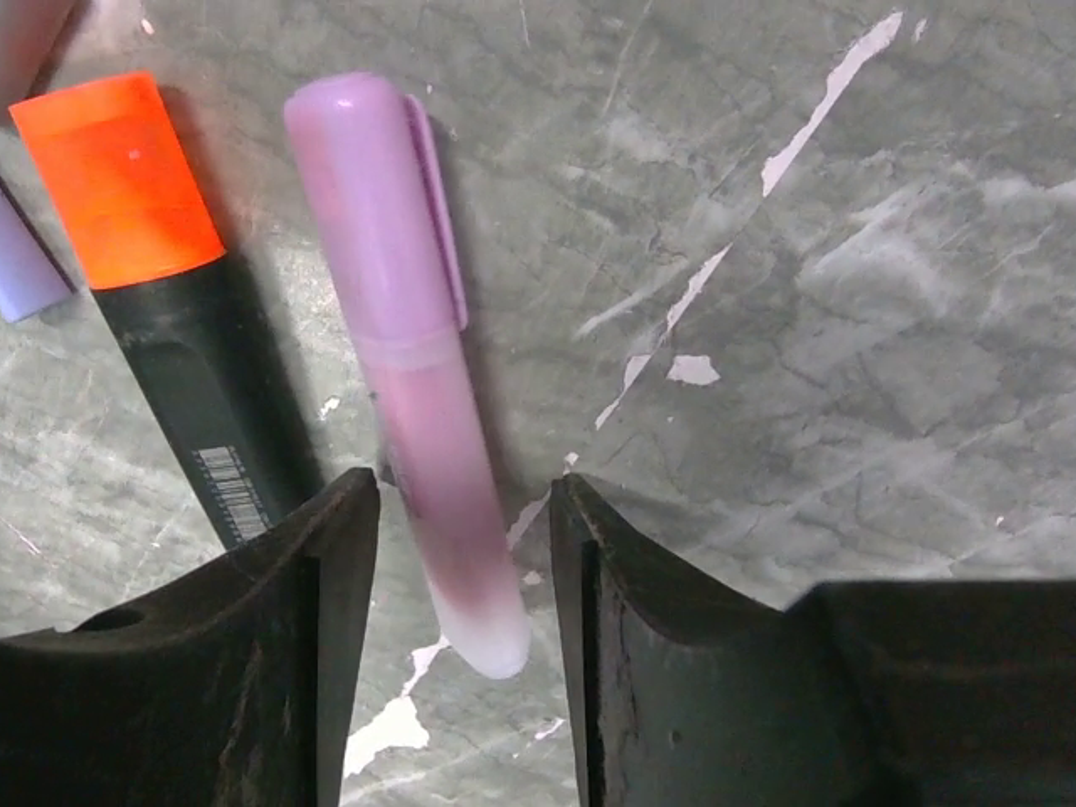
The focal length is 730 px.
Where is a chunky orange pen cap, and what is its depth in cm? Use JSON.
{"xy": [94, 126], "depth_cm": 11.8}
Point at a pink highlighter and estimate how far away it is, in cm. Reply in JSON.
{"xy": [357, 126], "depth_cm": 10.6}
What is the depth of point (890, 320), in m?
0.127
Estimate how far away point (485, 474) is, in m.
0.137
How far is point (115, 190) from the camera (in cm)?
12.2
